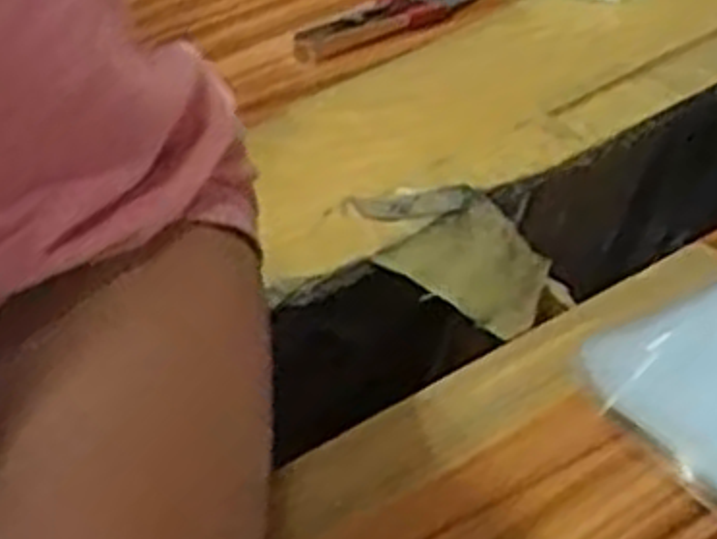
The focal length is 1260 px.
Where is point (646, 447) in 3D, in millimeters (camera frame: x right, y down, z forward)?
(73, 45, 329)

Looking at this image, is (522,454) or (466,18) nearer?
(522,454)

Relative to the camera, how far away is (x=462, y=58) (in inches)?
20.74

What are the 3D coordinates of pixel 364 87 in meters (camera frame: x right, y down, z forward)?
(0.002, -0.073, 0.505)

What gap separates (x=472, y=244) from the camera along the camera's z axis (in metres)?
0.416

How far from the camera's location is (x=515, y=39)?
1.784 ft

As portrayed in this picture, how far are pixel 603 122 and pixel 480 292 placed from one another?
104 millimetres

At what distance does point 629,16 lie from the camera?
55.3cm

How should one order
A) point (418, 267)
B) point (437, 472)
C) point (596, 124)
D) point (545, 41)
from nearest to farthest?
1. point (437, 472)
2. point (418, 267)
3. point (596, 124)
4. point (545, 41)

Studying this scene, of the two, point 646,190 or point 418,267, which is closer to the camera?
point 418,267

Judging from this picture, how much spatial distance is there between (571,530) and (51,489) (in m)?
0.138

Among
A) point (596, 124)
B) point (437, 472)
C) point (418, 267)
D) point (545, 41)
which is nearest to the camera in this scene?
point (437, 472)

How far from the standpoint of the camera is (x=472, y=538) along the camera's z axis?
1.028 feet

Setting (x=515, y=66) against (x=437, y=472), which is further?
(x=515, y=66)

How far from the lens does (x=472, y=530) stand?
31.5 cm

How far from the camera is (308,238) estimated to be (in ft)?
1.408

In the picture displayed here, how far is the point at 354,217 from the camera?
1.401 feet

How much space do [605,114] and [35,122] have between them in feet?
0.945

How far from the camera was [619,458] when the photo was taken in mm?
330

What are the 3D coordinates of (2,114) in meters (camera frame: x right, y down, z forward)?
(-0.066, -0.029, 0.232)

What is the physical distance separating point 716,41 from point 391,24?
0.443 ft

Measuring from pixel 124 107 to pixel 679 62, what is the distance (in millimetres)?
309
